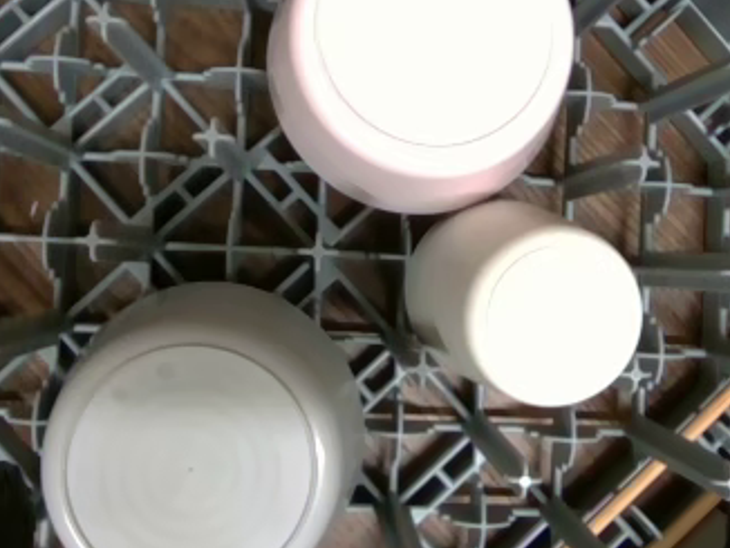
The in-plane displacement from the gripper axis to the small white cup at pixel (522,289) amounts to 4 cm to the right and 4 cm down.
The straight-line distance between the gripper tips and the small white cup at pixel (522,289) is 14 cm.
